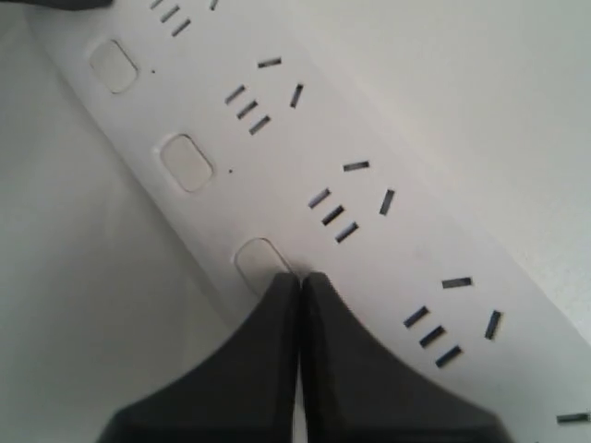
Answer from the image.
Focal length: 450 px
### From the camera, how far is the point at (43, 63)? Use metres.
Depth: 0.179 m.

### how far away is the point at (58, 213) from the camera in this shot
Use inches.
Estimated at 6.7 in.

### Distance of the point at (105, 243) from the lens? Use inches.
I'd say 6.6 in.

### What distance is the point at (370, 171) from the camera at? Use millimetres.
127 mm, roughly.

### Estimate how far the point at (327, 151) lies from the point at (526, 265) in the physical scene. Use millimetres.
It's about 71 mm.

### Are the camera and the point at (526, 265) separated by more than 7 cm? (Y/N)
Y

